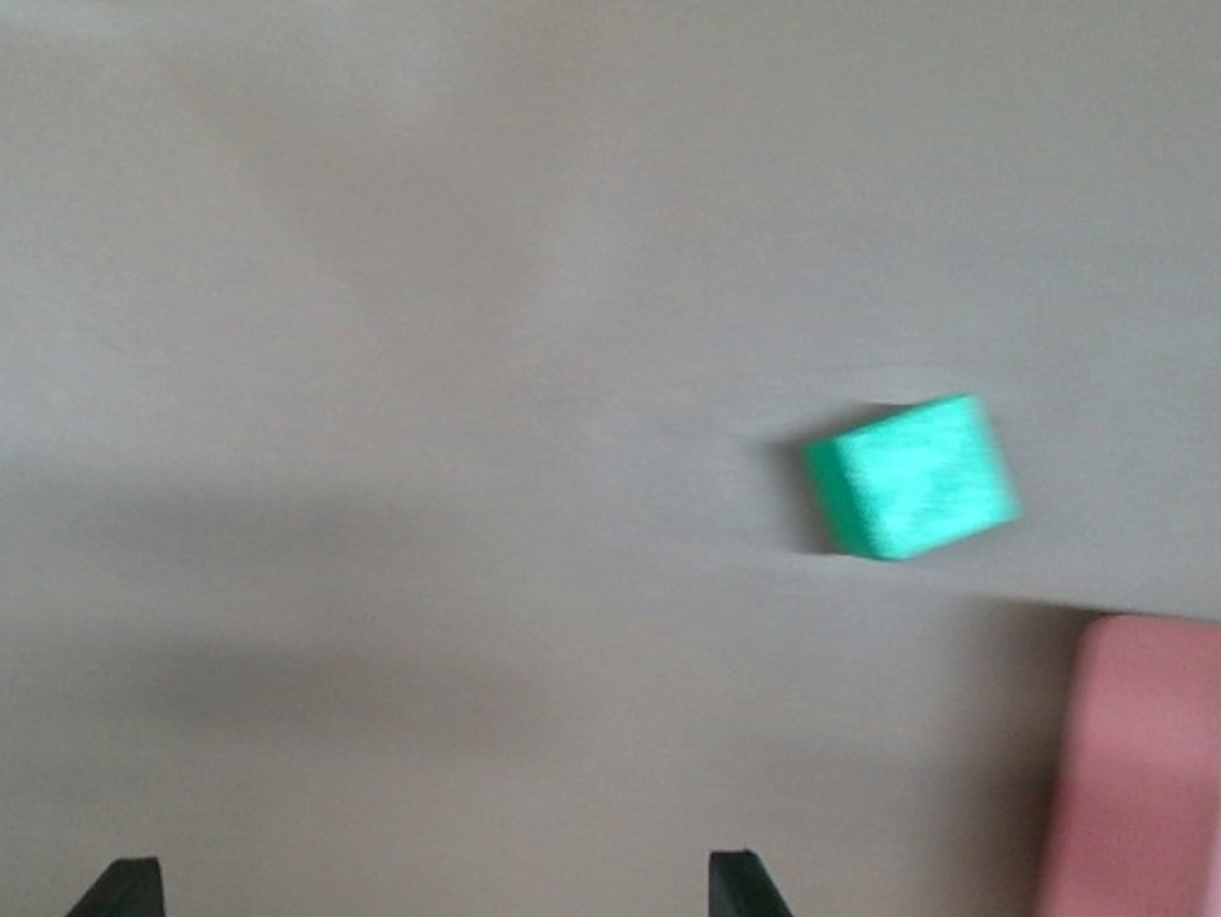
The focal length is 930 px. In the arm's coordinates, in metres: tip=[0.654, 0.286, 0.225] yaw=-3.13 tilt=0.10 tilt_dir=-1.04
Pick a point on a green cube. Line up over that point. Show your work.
Green cube: at (910, 482)
Spot straight below the gripper: (496, 661)
Offset right in the image ≈ 0.154 m
Offset up in the image ≈ 0.071 m
Image right, in the arm's axes = (cos(yaw), sin(yaw)) = (cos(-3.13), sin(-3.13)) = (-1.000, -0.012)
Image up, in the arm's axes = (-sin(yaw), cos(yaw)) = (0.012, -1.000)
Move = offset right * image right + offset up * image up = 0.154 * (-1.000, -0.012) + 0.071 * (0.012, -1.000) = (-0.153, -0.073) m
Target = tip + move = (0.654, 0.286) + (-0.153, -0.073) = (0.501, 0.213) m
Distance to move = sqrt((-0.153)^2 + (-0.073)^2) = 0.170 m
Already lined up (within 0.02 m)? 0.170 >= 0.02, so no
